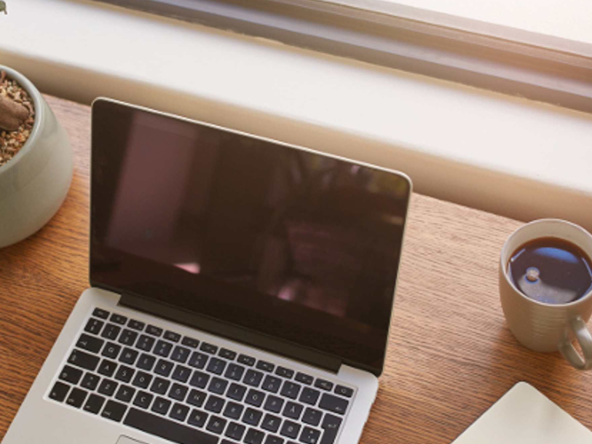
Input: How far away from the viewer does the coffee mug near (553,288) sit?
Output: 1127 millimeters
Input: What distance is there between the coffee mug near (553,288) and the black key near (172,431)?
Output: 400 millimeters
